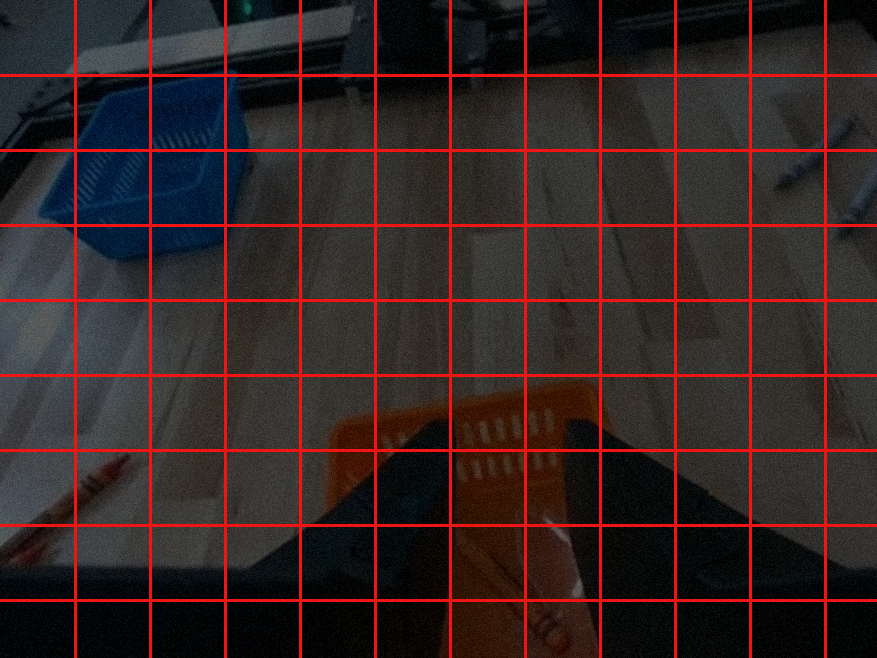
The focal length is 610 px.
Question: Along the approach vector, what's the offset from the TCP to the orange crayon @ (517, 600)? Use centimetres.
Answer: 10.5

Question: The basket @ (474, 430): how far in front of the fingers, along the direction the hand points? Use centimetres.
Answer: 13.8

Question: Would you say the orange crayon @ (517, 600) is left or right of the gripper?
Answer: right

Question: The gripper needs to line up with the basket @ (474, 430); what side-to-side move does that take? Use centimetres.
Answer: 0.5 to the left

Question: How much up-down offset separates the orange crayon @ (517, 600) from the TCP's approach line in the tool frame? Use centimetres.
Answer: 13.1 down

